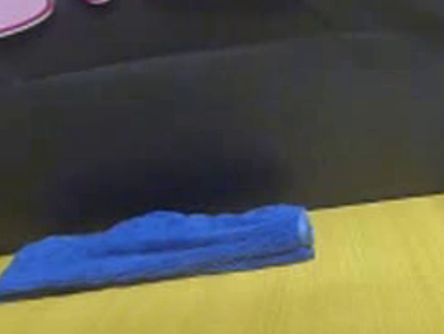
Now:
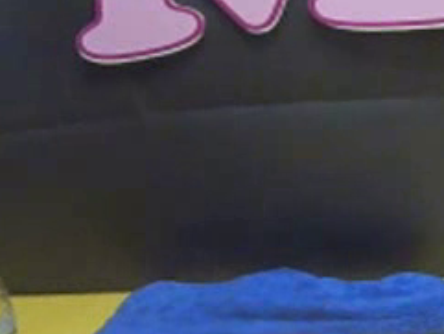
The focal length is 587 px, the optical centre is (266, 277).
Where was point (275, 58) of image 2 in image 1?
[118, 23]
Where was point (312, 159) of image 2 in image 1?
[162, 110]
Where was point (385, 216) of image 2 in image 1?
[237, 156]
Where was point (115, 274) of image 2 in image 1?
[7, 234]
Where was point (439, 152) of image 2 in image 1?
[277, 92]
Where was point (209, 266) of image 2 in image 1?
[86, 219]
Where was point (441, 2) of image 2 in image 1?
out of view
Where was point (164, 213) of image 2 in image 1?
[40, 173]
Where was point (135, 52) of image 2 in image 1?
out of view
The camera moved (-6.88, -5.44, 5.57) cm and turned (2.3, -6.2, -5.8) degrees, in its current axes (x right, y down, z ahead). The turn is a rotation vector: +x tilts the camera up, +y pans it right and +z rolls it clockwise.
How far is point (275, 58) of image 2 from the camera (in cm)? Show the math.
Match in image 1: (118, 23)
Lens distortion: too large to triangulate
Estimated depth ≈ 50.2 cm
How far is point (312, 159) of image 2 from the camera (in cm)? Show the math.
Match in image 1: (162, 110)
Lens distortion: too large to triangulate
Estimated depth ≈ 55.1 cm
